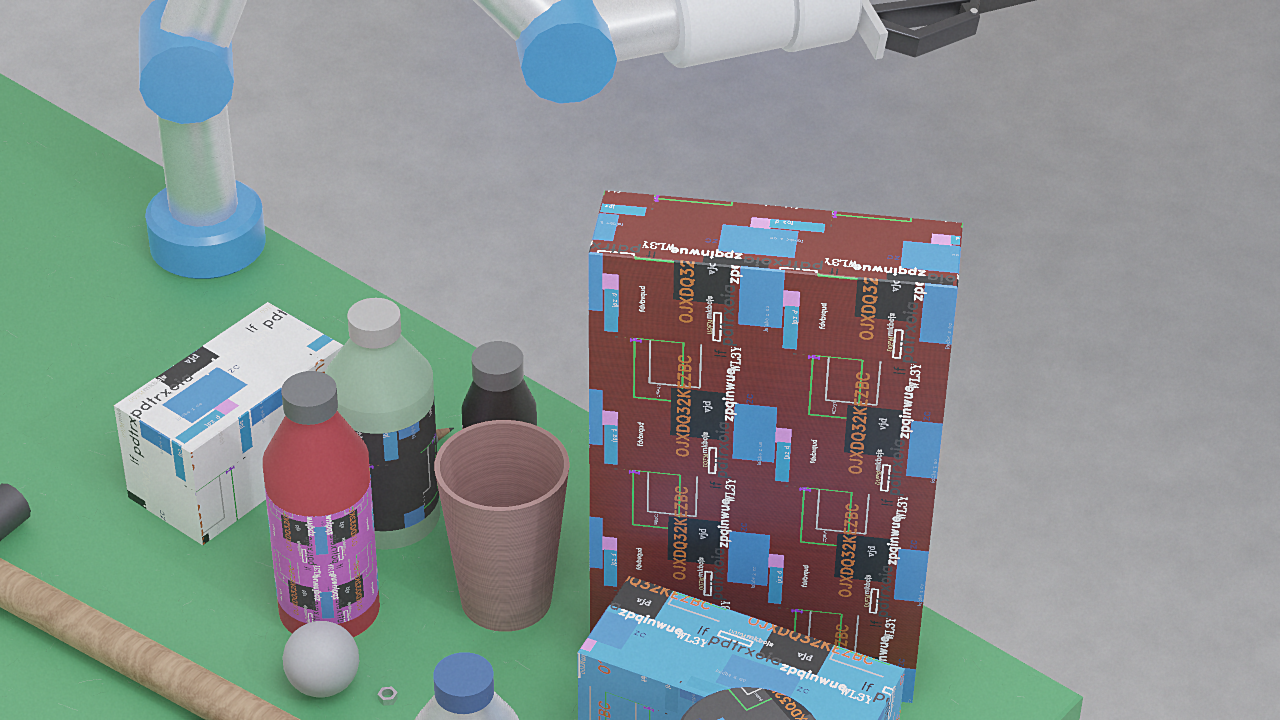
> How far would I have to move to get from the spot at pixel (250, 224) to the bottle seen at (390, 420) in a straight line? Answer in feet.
Around 1.0 ft, point to point.
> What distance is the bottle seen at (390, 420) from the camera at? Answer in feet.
Somewhere near 5.0 ft.
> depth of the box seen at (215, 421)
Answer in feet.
Looks like 5.2 ft.
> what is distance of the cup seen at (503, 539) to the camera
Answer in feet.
I'd estimate 4.9 ft.
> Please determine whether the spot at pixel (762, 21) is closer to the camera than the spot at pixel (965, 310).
Yep.
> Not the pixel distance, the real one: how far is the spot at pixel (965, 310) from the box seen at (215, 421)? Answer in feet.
roughly 4.9 ft
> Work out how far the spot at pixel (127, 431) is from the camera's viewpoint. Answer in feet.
About 5.2 ft from the camera.
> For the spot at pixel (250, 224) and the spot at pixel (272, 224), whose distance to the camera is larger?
The spot at pixel (272, 224), it's more distant.
